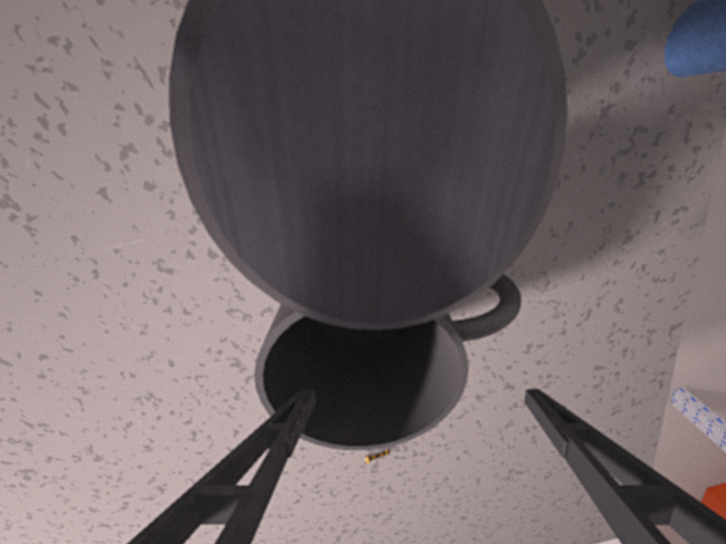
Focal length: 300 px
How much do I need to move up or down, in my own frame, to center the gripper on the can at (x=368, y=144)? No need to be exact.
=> up by 3 inches
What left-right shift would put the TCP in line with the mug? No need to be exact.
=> left by 1 inch
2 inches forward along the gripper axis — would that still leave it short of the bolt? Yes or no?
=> yes
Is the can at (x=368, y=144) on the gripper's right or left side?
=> left
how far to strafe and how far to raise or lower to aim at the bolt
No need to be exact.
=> left by 1 inch, then down by 5 inches
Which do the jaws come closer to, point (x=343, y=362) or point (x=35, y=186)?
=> point (x=343, y=362)
